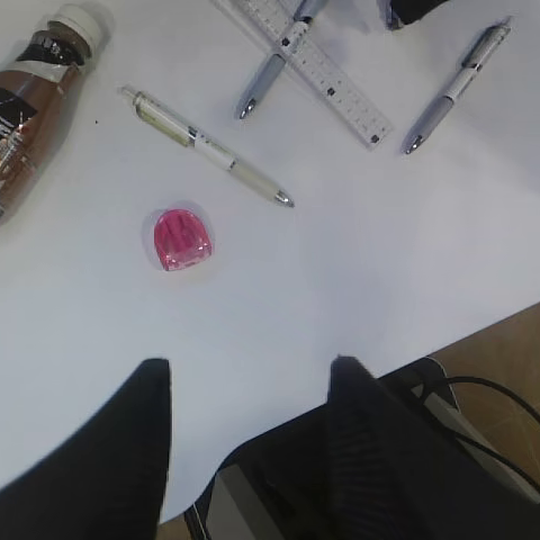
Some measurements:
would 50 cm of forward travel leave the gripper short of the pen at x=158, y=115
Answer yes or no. No
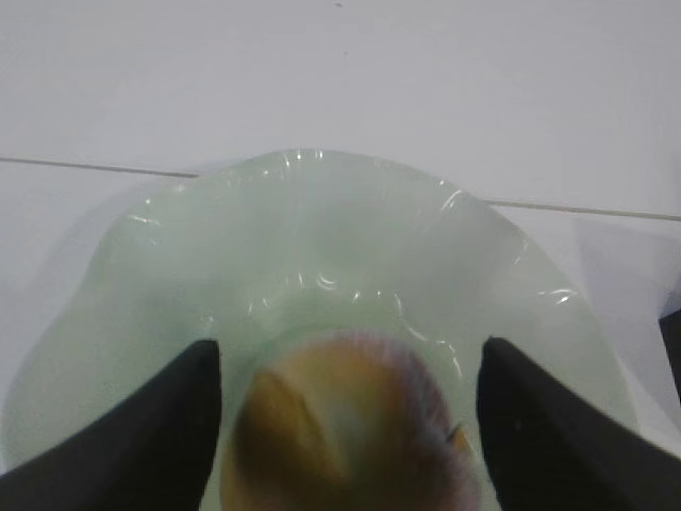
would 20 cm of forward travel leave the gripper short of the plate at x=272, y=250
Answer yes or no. No
